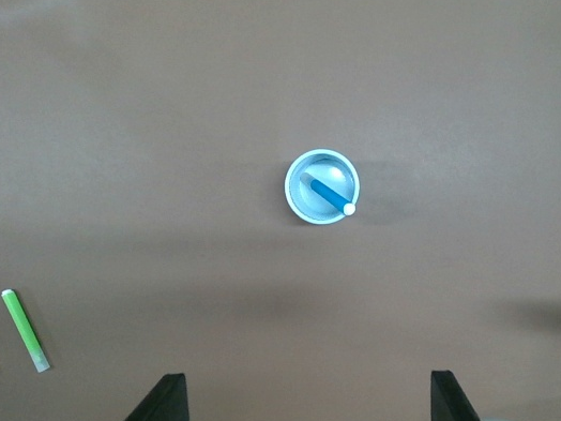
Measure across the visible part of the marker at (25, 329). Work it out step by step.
Actual size ≈ 13.1 cm
Edge pixels: (6, 289), (44, 369)
Size in pixels = √((44 − 6)² + (369 − 289)²) = 89 px
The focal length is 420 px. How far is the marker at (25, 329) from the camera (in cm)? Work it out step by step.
Distance from the camera = focal length × actual size / size in pixels = 420 × 13.1 / 89 = 61.8 cm
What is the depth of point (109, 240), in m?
0.606
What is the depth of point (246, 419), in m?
0.628
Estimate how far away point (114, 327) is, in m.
0.618
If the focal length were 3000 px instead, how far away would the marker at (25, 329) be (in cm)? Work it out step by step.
Distance from the camera = focal length × actual size / size in pixels = 3000 × 13.1 / 89 = 441.6 cm
